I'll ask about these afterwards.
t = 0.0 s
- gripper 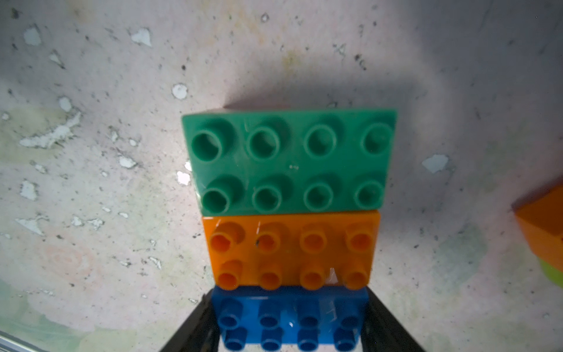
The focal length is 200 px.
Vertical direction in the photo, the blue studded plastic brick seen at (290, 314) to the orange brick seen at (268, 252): up.
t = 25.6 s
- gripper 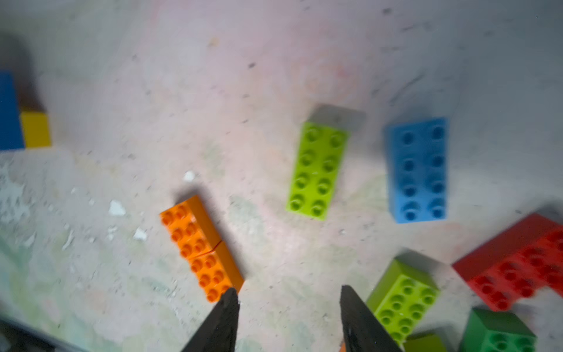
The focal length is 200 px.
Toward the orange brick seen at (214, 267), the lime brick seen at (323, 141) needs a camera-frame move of 3.6 inches to the left, 3.9 inches down and 1.9 inches forward.
